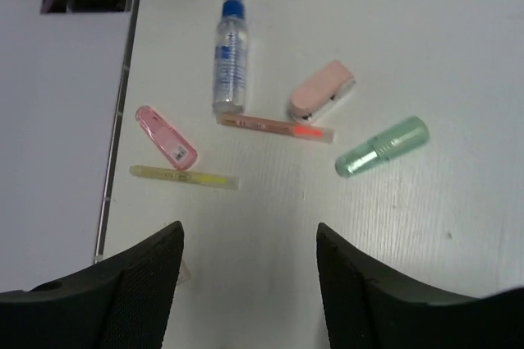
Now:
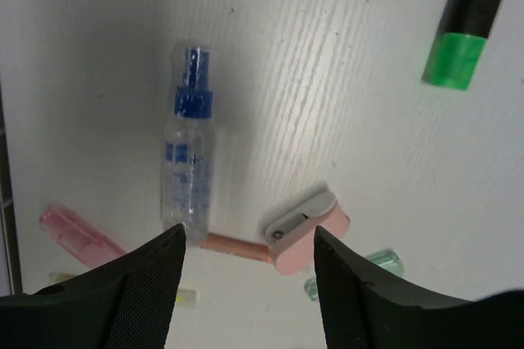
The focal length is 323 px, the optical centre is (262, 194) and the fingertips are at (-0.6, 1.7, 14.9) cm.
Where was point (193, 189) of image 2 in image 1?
[233, 75]
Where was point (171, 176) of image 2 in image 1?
[218, 69]
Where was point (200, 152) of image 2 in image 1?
[239, 46]
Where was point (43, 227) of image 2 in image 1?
[137, 117]
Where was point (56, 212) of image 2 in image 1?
[145, 109]
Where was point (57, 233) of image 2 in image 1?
[143, 120]
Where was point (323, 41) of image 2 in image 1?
out of view
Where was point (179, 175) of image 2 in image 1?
[224, 67]
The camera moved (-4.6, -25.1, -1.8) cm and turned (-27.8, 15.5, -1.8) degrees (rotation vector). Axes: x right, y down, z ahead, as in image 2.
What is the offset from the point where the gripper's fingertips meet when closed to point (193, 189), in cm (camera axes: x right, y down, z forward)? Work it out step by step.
Same point in image 1: (233, 75)
Lens distortion: small
With the camera's turn undone = (233, 75) rotated by (27.8, -15.5, 1.8) degrees = (114, -193)
Disparity in y = -193 - 189 = -382 px
Pixels from centre = -193 - 194 = -387 px
Depth = (focal length · move down - pixels from centre · move ahead) / disparity = (323 · (-25.1) - (-387) · (-1.8)) / (-382) = (-8107.3 - 696.6) / (-382) = -8803.9 / (-382) = 23.0 cm
Right of the camera = (x - centre x) · depth / focal length = (193 - 262) · 23.0 / 323 = -4.9 cm
Down from the camera = (y - centre y) · depth / focal length = (189 - 194) · 23.0 / 323 = -0.4 cm
Offset = (right, down, depth) - fingertips = (-4.9, -0.4, 23.0) - (-0.6, 1.7, 14.9) = (-4.3, -2.1, 8.1) cm
If I closed now, would that point be between the fingertips? no
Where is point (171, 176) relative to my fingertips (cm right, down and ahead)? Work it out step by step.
Same point in image 1: (218, 69)
Lens distortion: small
With the camera's turn undone = (218, 69) rotated by (27.8, -15.5, 1.8) degrees = (87, -213)
Disparity in y = -213 - 176 = -389 px
Pixels from centre = -213 - 194 = -407 px
Depth = (focal length · move down - pixels from centre · move ahead) / disparity = (323 · (-25.1) - (-407) · (-1.8)) / (-389) = (-8107.3 - 732.6) / (-389) = -8839.9 / (-389) = 22.7 cm
Right of the camera = (x - centre x) · depth / focal length = (171 - 262) · 22.7 / 323 = -6.4 cm
Down from the camera = (y - centre y) · depth / focal length = (176 - 194) · 22.7 / 323 = -1.3 cm
Offset = (right, down, depth) - fingertips = (-6.4, -1.3, 22.7) - (-0.6, 1.7, 14.9) = (-5.8, -3.0, 7.8) cm
If I closed now, would that point be between the fingertips? no
